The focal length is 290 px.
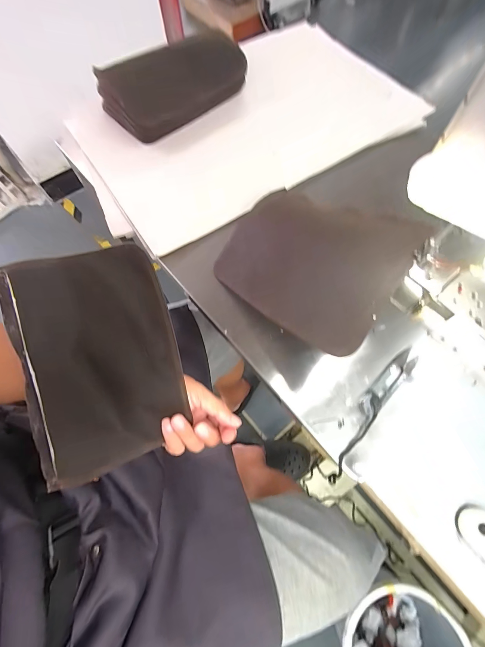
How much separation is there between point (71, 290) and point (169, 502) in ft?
1.051

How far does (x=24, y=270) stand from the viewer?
0.282 meters

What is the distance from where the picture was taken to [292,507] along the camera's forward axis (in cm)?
48.5

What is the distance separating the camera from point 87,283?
30.1 cm

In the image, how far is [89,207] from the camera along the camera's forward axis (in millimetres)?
1394

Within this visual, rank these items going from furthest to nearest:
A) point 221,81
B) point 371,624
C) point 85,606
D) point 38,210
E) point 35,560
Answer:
point 38,210 → point 371,624 → point 221,81 → point 85,606 → point 35,560

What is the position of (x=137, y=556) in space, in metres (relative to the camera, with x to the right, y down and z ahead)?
(-0.119, 0.263, 0.324)

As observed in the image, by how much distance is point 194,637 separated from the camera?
0.324 metres

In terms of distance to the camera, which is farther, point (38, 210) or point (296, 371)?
point (38, 210)

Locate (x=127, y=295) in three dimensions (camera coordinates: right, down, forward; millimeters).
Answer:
(-121, -30, 302)

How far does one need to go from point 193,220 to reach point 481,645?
1280mm

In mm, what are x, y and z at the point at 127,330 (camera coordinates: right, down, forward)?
(-124, 8, 307)

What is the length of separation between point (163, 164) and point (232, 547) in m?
0.584

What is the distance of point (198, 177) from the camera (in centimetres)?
50.2

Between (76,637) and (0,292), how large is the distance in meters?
0.359

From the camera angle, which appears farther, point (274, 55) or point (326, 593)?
point (274, 55)

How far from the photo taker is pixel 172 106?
1.478 feet

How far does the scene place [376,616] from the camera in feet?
2.486

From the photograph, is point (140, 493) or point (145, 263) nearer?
point (145, 263)

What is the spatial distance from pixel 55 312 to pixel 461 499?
0.477 meters

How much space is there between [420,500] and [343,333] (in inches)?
8.63

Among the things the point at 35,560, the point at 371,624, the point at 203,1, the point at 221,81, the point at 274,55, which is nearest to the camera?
the point at 35,560

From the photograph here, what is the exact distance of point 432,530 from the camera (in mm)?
298
